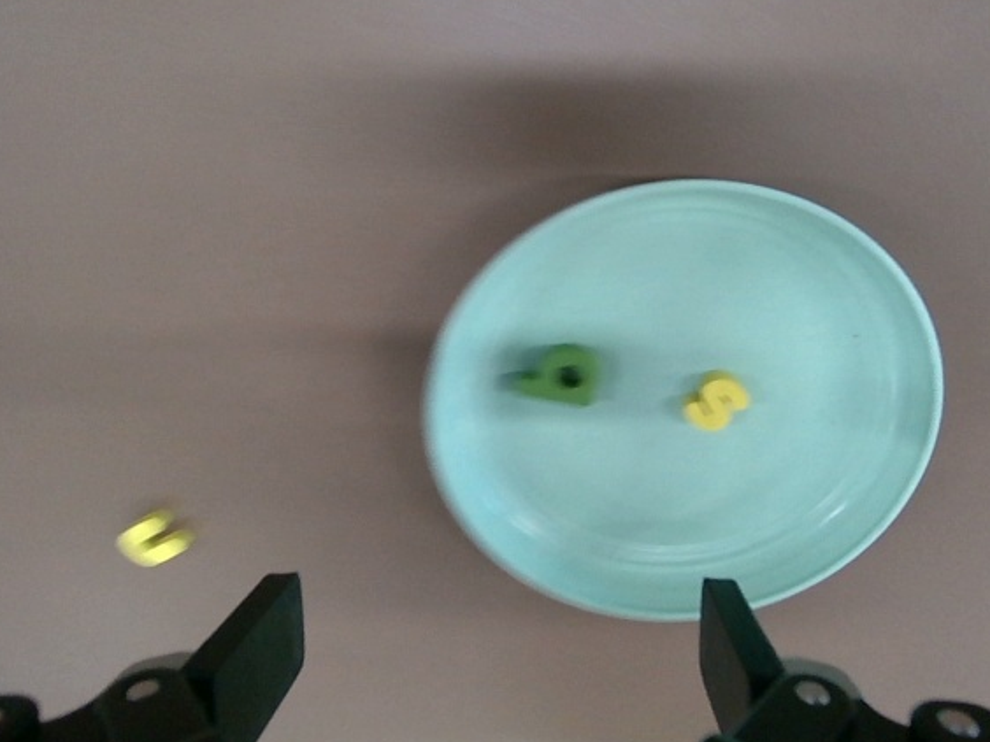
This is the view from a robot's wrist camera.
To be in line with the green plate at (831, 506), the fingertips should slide thirteen centimetres right.
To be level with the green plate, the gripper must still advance twelve centimetres.
